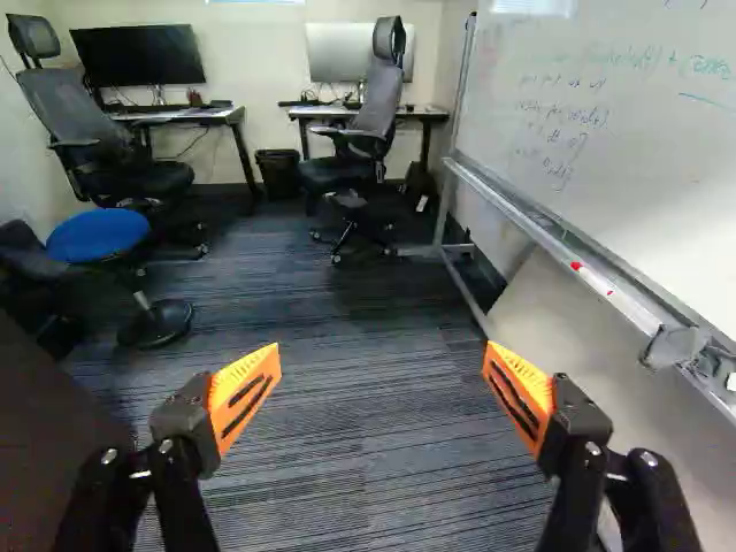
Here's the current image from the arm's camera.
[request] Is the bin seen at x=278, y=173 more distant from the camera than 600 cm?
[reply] no
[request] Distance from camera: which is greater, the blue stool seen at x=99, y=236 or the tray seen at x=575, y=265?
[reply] The blue stool is deeper.
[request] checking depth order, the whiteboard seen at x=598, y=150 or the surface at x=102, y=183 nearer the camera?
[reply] The whiteboard seen at x=598, y=150.
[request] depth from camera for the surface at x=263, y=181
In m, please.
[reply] Its depth is about 2.559 m.
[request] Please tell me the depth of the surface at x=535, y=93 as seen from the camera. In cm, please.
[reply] Looks like 83.9 cm.
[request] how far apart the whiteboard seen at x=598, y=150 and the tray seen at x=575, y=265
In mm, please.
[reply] Around 281 mm, point to point.
